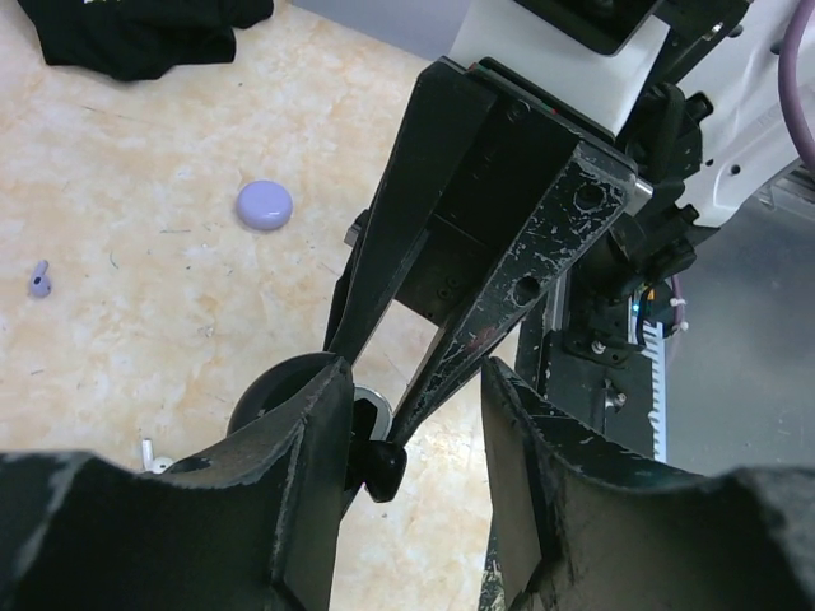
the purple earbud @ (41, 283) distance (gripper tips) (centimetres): 36.2
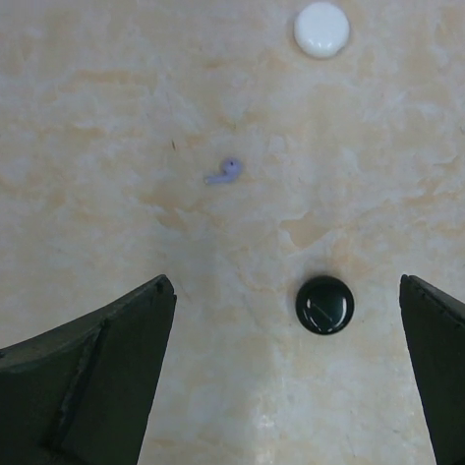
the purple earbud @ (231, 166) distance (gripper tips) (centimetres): 20.3
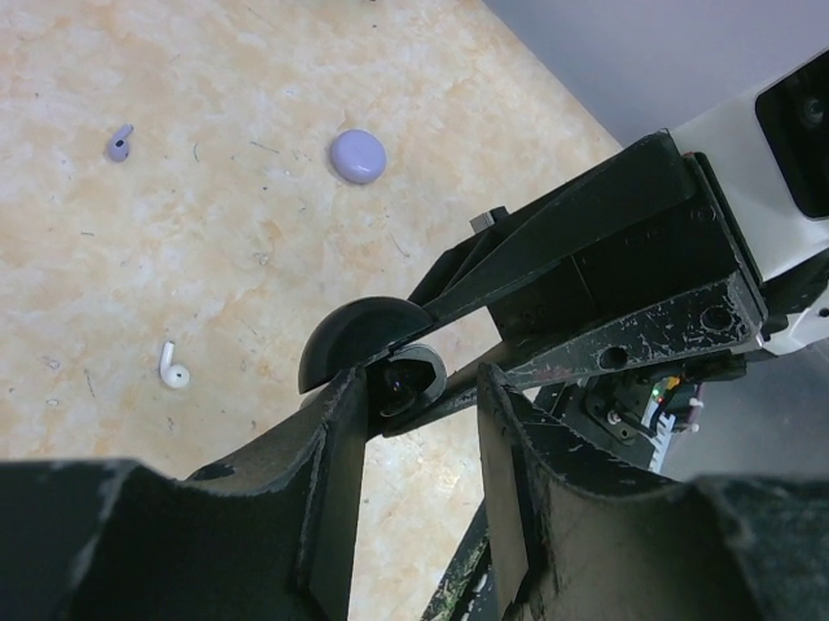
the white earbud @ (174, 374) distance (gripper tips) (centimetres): 25.0
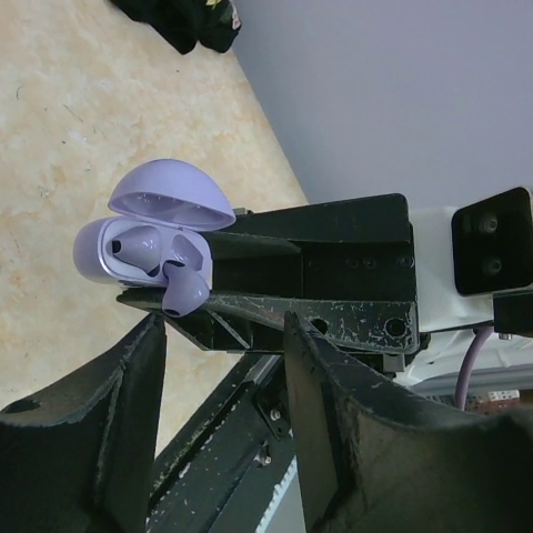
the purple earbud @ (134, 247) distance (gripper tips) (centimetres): 4.2
